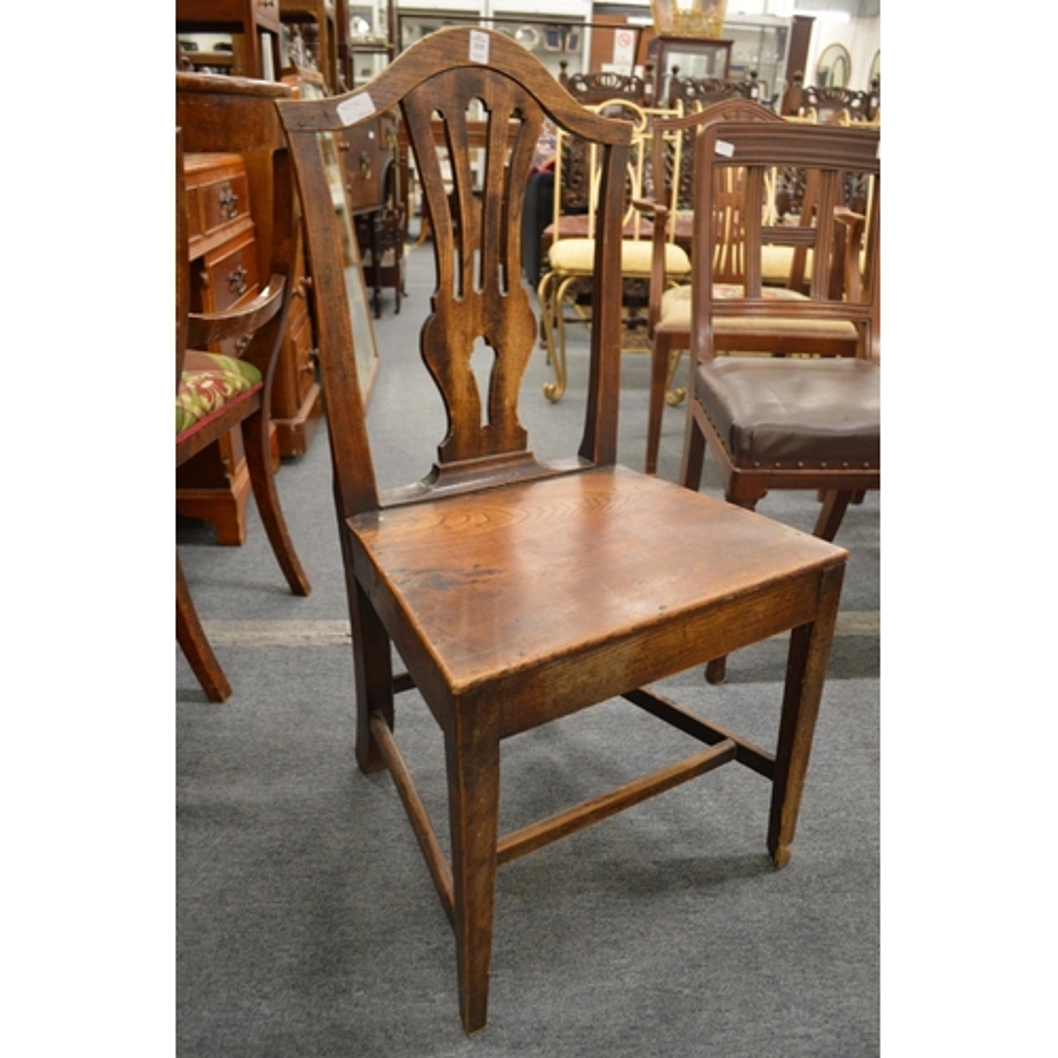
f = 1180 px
**Question:** Can you tell me whether the chair back upright seen at (460, 261) or the wooden dining chair seen at (515, 519) is the bigger object?
1: the chair back upright
2: the wooden dining chair
**Answer:** 2

**Question:** What would you say the width of the wooden dining chair seen at (515, 519) is?
1: 0.52 meters
2: 0.89 meters
3: 2.64 meters
4: 1.53 meters
**Answer:** 1

**Question:** Which is at a greater distance from the camera, the wooden sideboard seen at (231, 282) or the wooden dining chair seen at (515, 519)?
1: the wooden sideboard
2: the wooden dining chair
**Answer:** 1

**Question:** Estimate depth: the chair back upright seen at (460, 261).
1: 1.30 meters
2: 0.91 meters
**Answer:** 1

**Question:** What's the spatial distance between the chair back upright seen at (460, 261) and the wooden dining chair seen at (515, 519)?
1: 0.29 meters
2: 0.16 meters
**Answer:** 1

